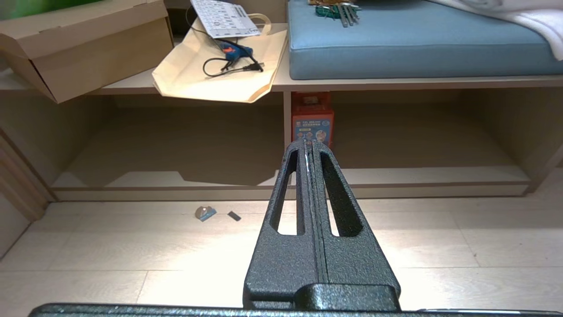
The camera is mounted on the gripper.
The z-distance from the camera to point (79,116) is 107.3 centimeters.
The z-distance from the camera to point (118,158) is 103.8 centimeters.
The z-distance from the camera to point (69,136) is 102.5 centimeters.
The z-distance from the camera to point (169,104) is 126.3 centimeters.
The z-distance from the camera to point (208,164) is 100.3 centimeters.
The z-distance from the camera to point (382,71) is 70.9 centimeters.
